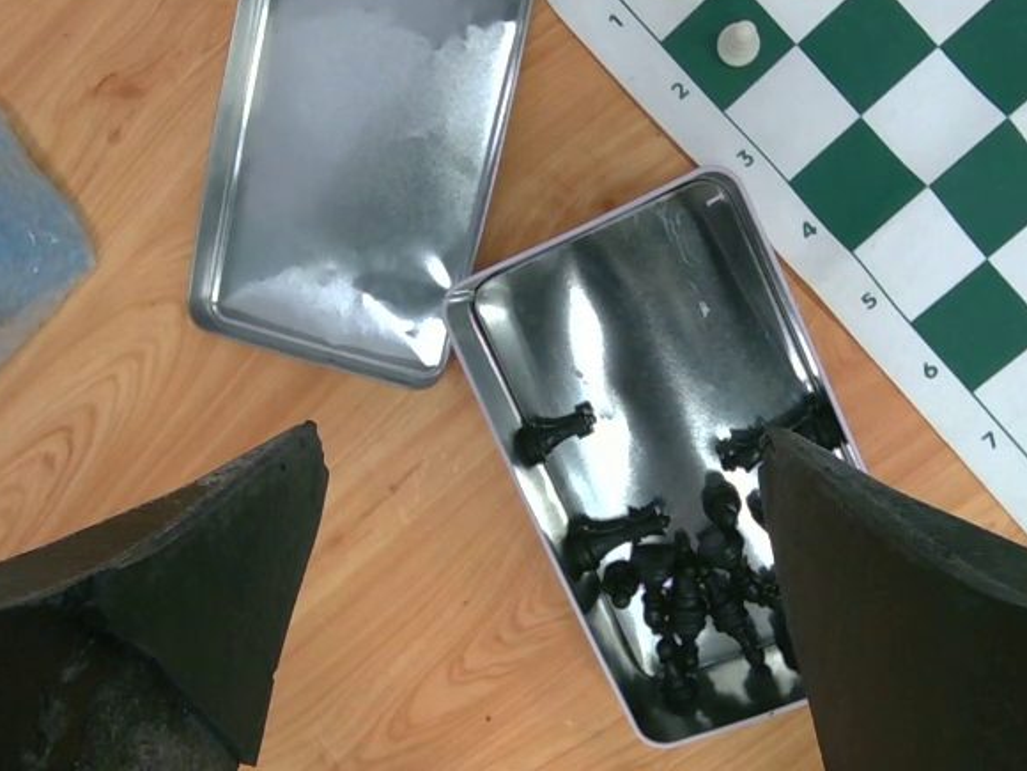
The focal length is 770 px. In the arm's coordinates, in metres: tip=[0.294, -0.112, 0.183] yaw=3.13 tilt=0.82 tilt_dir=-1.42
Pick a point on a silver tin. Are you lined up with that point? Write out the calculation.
Silver tin: at (376, 52)
Where the gripper would land if lowered straight down: (612, 361)
Error right in the picture ≈ -0.098 m
Error up in the picture ≈ 0.126 m
Picture right, in the arm's axes = (cos(yaw), sin(yaw)) = (cos(3.13), sin(3.13)) = (-1.000, 0.012)
Picture up, in the arm's axes = (-sin(yaw), cos(yaw)) = (-0.012, -1.000)
Move = error right · picture right + error up · picture up = -0.098 · (-1.000, 0.012) + 0.126 · (-0.012, -1.000) = (0.096, -0.127) m
Goal = tip + move = (0.294, -0.112) + (0.096, -0.127) = (0.390, -0.239) m
Distance to move = √(0.096² + (-0.127)²) = 0.159 m
Lined up (within 0.02 m)? 0.159 ≥ 0.02, so no
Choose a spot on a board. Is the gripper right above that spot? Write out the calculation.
Board: at (996, 128)
Where the gripper would land if lowered straight down: (612, 361)
Error right in the picture ≈ 0.144 m
Error up in the picture ≈ 0.092 m
Picture right, in the arm's axes = (cos(yaw), sin(yaw)) = (cos(3.13), sin(3.13)) = (-1.000, 0.012)
Picture up, in the arm's axes = (-sin(yaw), cos(yaw)) = (-0.012, -1.000)
Move = error right · picture right + error up · picture up = 0.144 · (-1.000, 0.012) + 0.092 · (-0.012, -1.000) = (-0.145, -0.090) m
Goal = tip + move = (0.294, -0.112) + (-0.145, -0.090) = (0.149, -0.202) m
Distance to move = √((-0.145)² + (-0.090)²) = 0.171 m
Lined up (within 0.02 m)? 0.171 ≥ 0.02, so no
